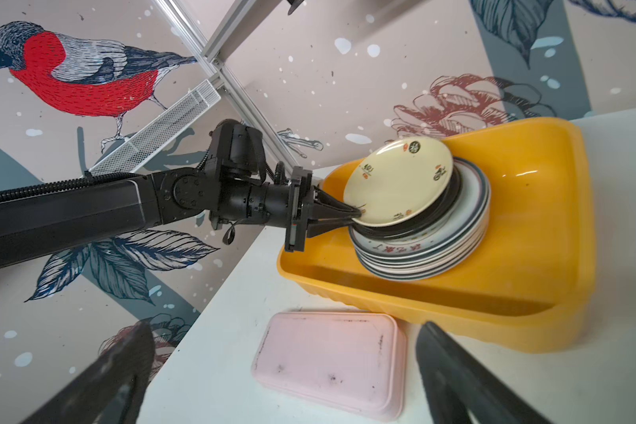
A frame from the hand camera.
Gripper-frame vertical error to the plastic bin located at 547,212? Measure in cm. Go 7.1 cm down.
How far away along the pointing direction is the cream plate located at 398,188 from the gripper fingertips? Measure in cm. 27.0 cm forward.
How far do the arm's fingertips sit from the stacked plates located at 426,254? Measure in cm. Approximately 25.1 cm.
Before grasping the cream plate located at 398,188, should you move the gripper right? Yep
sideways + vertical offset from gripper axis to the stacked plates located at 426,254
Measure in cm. Move 15.6 cm right and 10.9 cm down.
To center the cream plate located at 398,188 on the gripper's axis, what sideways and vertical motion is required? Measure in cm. Move the gripper 16.3 cm right and 8.9 cm down.
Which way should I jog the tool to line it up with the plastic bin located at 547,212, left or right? I'd say right.
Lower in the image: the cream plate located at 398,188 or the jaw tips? In the image, the jaw tips appear lower than the cream plate located at 398,188.
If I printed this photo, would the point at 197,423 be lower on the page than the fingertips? Yep.
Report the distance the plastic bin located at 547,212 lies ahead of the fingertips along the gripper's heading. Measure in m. 0.182 m from the fingertips.
